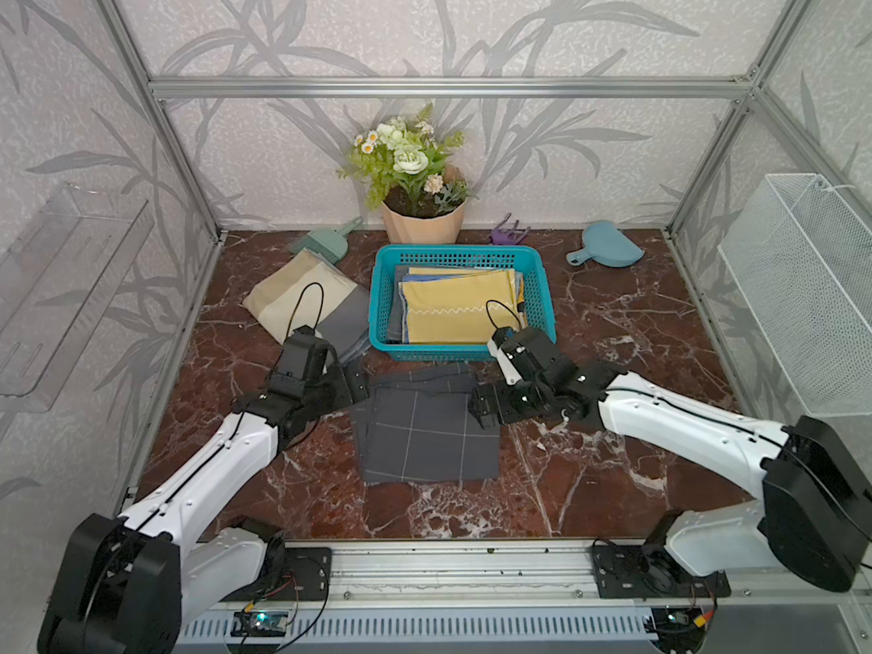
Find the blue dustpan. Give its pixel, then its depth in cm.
(603, 242), 120.2 cm
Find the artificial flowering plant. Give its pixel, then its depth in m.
(401, 163), 0.913 m
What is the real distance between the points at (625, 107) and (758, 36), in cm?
25.0
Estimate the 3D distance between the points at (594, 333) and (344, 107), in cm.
71.6
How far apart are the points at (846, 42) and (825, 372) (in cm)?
54.0
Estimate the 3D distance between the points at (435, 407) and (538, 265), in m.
0.367
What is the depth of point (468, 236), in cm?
122.1
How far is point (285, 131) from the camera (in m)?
1.063
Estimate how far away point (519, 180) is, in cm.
117.8
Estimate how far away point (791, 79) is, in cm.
89.2
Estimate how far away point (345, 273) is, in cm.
113.8
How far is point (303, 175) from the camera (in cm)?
115.7
